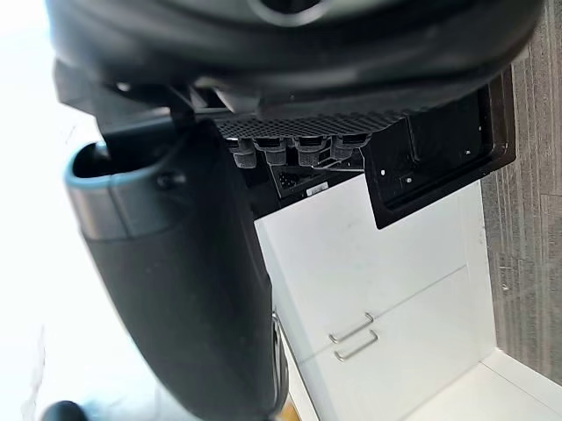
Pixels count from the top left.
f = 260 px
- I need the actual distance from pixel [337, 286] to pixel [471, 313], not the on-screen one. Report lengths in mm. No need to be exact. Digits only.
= 531
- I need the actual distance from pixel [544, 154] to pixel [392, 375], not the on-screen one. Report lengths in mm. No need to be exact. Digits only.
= 721
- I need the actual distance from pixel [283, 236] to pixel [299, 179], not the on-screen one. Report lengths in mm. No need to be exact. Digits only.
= 126
